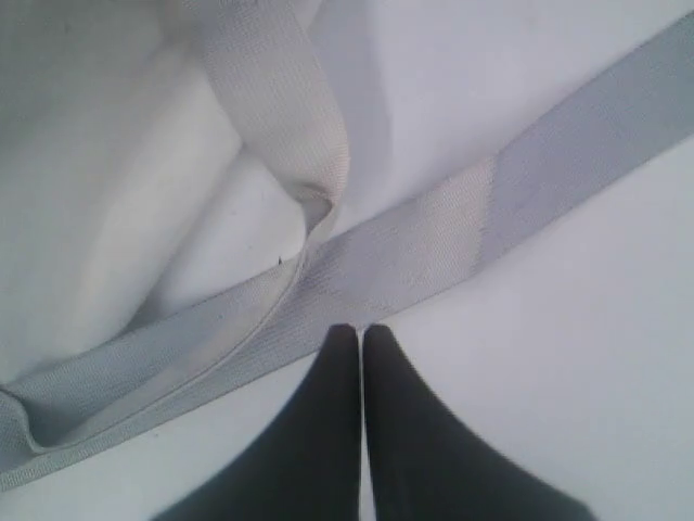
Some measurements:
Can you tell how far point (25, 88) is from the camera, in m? Point (25, 88) sits about 0.210 m away.
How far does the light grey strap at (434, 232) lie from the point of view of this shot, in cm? 21.5 cm or so.
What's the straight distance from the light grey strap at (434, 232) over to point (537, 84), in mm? Around 68 mm, point to point.
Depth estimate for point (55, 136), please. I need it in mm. 212 mm.
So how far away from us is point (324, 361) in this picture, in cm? Its depth is about 10.1 cm.
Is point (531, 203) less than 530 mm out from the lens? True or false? True.
